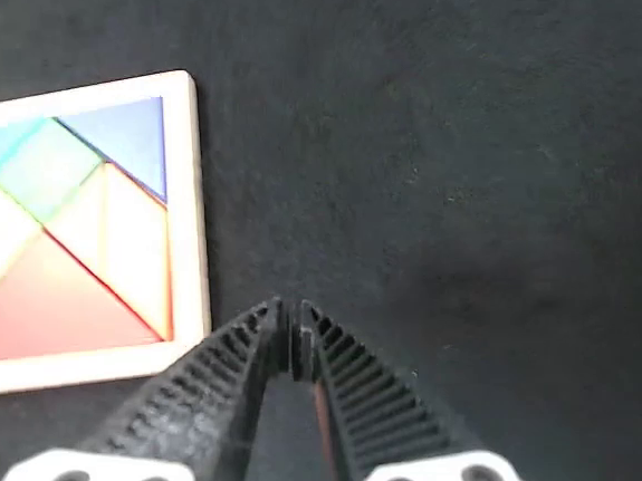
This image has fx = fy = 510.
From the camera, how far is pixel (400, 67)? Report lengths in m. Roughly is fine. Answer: 0.19 metres
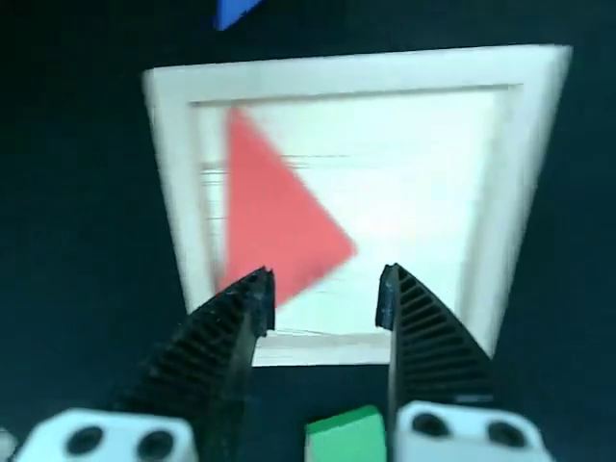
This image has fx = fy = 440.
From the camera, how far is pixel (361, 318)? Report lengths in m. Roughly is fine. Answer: 0.19 metres
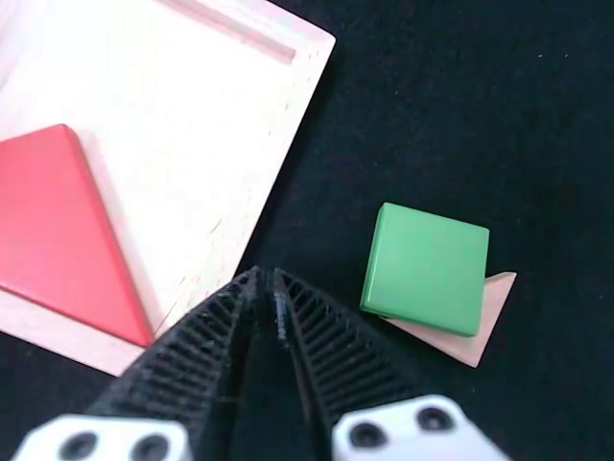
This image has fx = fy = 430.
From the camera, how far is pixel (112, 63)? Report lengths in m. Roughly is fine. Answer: 0.14 metres
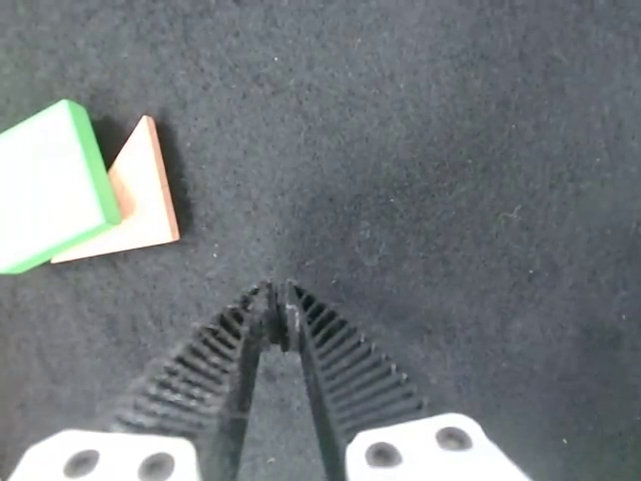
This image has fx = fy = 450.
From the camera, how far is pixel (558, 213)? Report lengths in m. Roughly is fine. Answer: 0.13 metres
